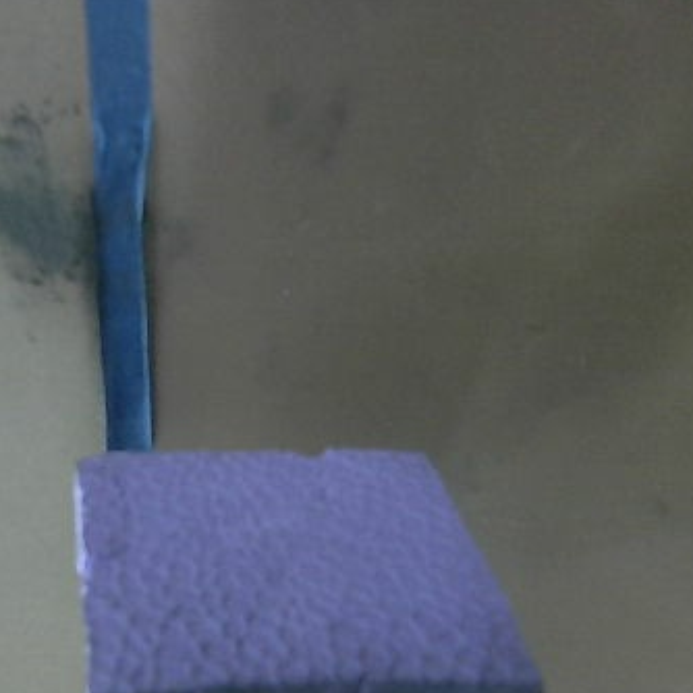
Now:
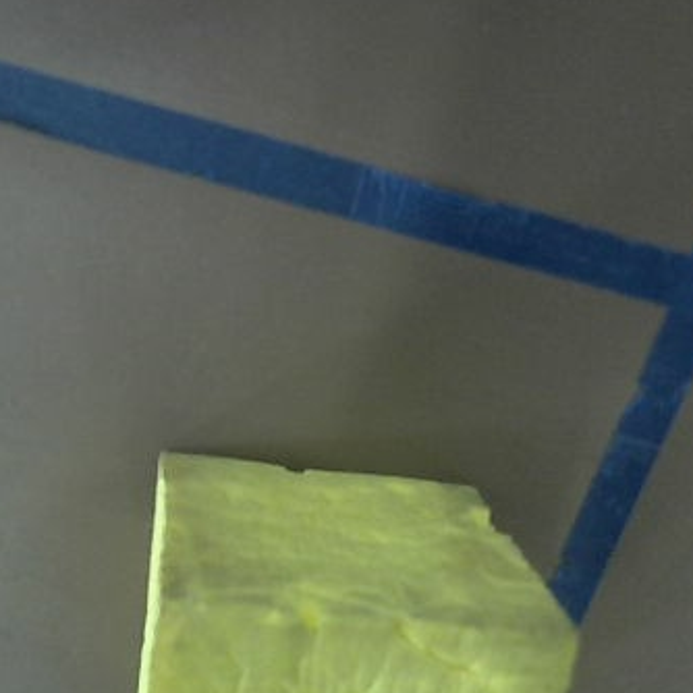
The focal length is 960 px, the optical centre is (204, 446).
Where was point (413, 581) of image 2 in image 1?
moved
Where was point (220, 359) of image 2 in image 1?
out of view
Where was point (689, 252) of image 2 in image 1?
out of view
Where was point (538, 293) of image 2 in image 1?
out of view
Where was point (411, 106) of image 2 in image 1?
out of view
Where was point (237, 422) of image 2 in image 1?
out of view
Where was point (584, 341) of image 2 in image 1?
out of view
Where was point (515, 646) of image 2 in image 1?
moved
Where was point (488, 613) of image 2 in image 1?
moved
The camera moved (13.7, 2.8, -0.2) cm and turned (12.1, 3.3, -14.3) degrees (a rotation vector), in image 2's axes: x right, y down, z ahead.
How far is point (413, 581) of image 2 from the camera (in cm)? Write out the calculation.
Same point in image 1: it moved, so can't triangulate
Depth ≈ 14.5 cm
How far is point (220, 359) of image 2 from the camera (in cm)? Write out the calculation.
Same point in image 1: out of view, so can't triangulate
Depth ≈ 17.9 cm
